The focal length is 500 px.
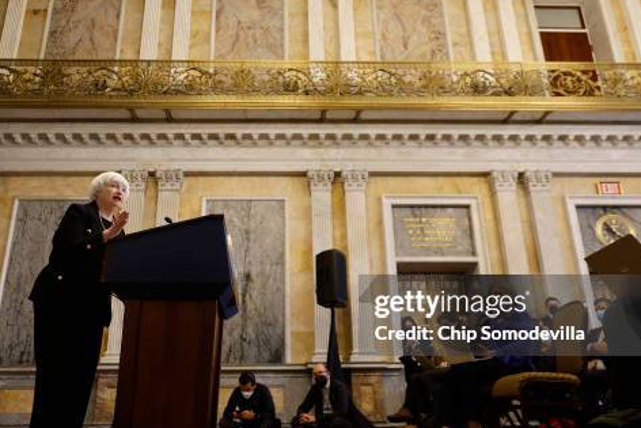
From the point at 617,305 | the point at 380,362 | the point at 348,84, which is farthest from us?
the point at 348,84

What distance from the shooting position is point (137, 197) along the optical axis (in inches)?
358

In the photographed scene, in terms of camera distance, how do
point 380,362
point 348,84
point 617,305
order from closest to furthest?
point 617,305
point 380,362
point 348,84

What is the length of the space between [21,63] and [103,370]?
6104 millimetres

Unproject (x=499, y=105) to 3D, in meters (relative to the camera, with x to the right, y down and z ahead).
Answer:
(3.30, -2.01, 9.68)

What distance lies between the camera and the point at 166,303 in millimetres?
2727

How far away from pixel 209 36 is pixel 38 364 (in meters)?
9.26

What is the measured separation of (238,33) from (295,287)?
18.6ft

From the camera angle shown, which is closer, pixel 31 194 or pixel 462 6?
pixel 31 194

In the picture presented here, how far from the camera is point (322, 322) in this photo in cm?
862

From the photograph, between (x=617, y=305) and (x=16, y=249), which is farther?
(x=16, y=249)

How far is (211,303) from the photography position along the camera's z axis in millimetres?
2757

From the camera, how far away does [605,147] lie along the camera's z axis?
1023 cm

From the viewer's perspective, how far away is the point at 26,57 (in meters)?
9.94

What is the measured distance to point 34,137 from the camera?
9.16 metres

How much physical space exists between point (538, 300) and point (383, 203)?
3.19 meters

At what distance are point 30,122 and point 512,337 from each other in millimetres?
9040

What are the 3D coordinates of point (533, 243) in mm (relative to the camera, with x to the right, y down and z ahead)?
(3896, 556, 9602)

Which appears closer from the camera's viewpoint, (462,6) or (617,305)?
(617,305)

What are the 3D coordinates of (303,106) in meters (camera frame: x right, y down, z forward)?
(-0.33, -1.99, 9.40)

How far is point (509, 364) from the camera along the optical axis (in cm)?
454

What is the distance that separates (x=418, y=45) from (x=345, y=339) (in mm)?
6425

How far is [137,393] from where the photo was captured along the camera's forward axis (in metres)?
2.54
